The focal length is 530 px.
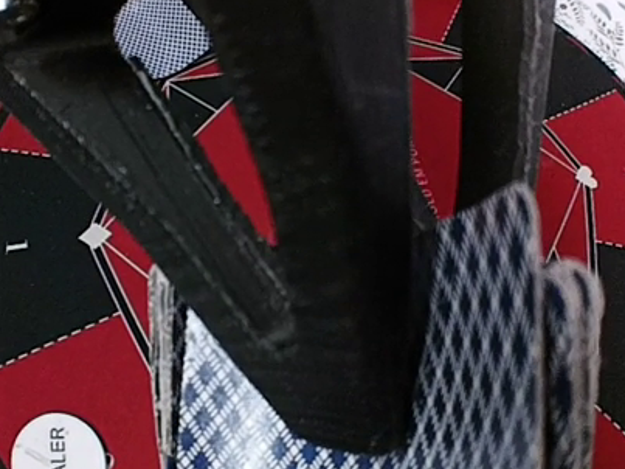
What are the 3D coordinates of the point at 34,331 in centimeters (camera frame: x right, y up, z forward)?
(-13.5, -4.7, 23.1)

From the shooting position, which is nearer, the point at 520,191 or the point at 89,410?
the point at 520,191

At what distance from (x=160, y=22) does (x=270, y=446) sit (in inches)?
12.89

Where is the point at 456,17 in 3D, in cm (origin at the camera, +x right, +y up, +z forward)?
(10.7, 15.8, 35.6)

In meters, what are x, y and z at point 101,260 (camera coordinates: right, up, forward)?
(-0.106, -0.013, 0.251)

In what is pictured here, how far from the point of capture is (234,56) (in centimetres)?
3.5

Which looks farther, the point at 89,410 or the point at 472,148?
the point at 89,410

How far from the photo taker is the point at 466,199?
0.226 ft

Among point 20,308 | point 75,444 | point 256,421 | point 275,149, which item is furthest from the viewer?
point 20,308

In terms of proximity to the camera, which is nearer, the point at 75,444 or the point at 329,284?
the point at 329,284

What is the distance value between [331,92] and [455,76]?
32.1cm

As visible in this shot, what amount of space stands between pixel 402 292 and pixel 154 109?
0.117 ft

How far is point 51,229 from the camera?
25.7cm

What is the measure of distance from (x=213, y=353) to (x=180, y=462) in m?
0.015

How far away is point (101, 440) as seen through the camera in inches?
8.31

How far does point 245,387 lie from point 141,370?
0.608 ft

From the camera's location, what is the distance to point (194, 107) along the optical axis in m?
0.300

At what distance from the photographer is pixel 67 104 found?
0.180 feet

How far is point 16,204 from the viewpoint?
10.30 inches

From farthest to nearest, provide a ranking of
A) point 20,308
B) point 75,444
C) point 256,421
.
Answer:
point 20,308 > point 75,444 > point 256,421

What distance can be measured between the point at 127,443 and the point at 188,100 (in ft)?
0.641

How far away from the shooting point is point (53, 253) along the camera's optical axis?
250 millimetres

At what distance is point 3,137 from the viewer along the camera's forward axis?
0.281m
